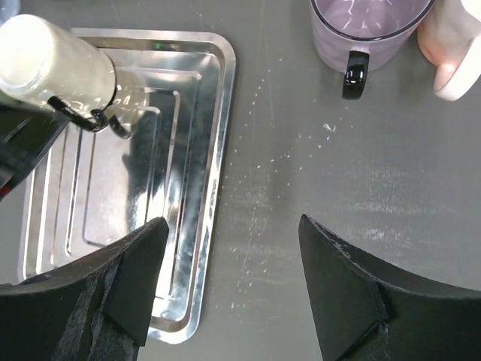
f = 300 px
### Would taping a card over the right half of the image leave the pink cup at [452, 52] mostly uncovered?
No.

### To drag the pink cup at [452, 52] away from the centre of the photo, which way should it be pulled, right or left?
Right.

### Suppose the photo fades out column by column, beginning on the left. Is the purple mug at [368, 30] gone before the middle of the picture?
No.

